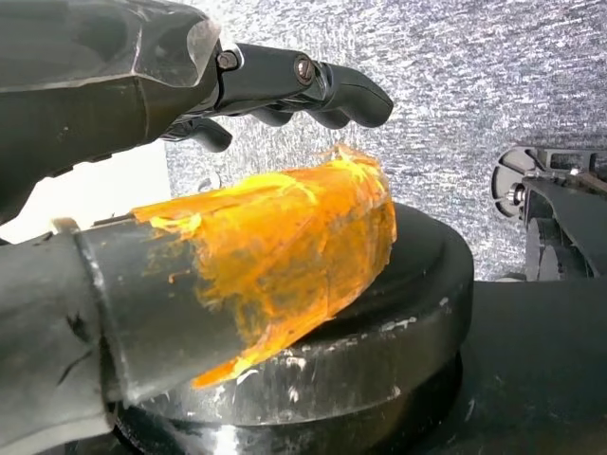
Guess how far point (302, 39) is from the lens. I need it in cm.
approx. 73.4 centimetres
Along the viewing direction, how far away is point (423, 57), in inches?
approx. 23.0 inches
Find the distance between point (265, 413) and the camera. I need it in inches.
approx. 3.0 inches
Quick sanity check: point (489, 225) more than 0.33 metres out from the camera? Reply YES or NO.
YES
